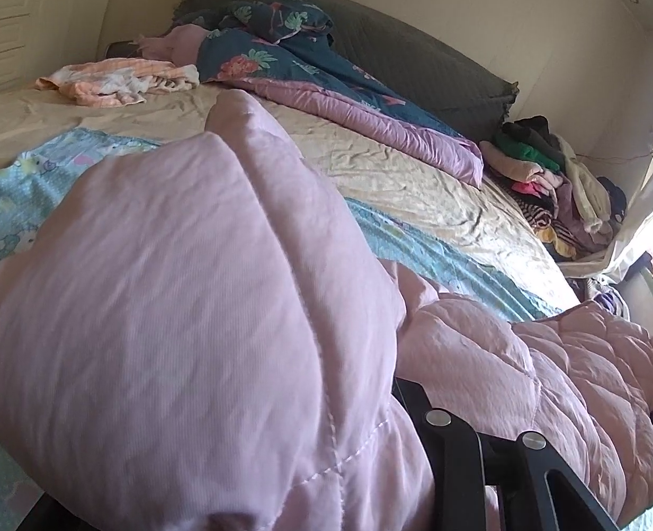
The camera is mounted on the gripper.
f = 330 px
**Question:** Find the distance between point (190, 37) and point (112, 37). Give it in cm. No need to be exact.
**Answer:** 137 cm.

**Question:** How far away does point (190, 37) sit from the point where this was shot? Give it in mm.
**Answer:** 1021 mm.

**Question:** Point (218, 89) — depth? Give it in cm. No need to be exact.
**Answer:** 98 cm.

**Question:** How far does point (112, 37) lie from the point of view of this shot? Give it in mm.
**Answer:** 1561 mm.

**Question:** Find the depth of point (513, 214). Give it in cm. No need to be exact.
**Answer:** 113 cm.

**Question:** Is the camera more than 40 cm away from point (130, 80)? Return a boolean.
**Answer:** True

